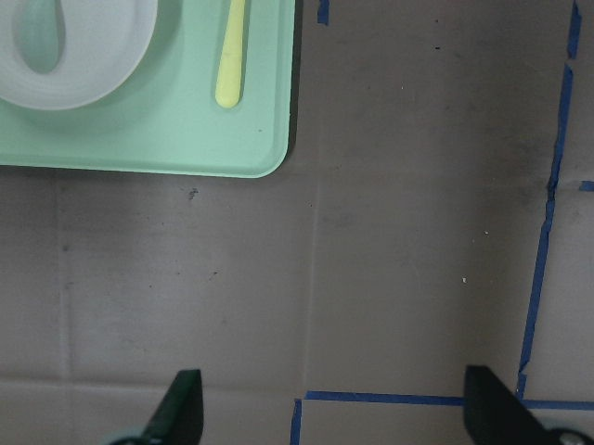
(1) In gripper-forward terms, how far away is the plate at (108, 32) from the tips?
Solution: roughly 0.246 meters
(2) Work out how far the gripper fingertips are from the spoon at (40, 23).
Solution: roughly 0.406 meters
(3) The gripper must shift which way to line up with the plate at (108, 32), left or right?
Solution: left
